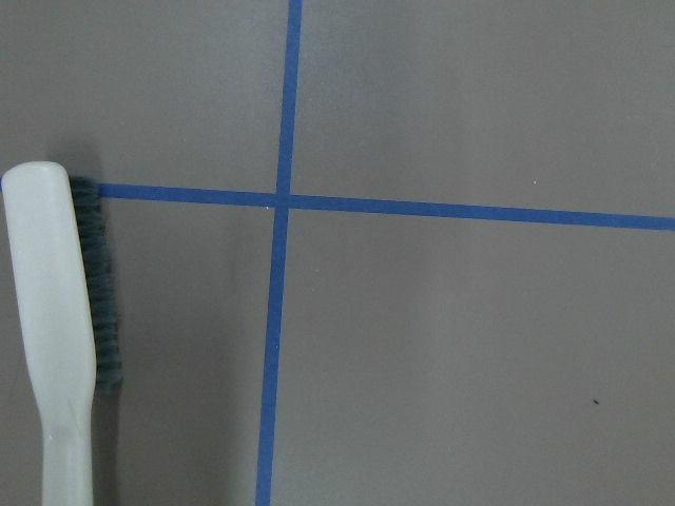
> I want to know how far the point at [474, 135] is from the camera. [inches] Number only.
14.3
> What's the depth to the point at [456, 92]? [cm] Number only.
36.7
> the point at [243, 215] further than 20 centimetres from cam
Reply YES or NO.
YES
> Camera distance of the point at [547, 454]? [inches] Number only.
13.5
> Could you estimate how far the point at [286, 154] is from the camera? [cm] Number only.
35.3
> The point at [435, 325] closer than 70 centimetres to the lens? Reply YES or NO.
YES
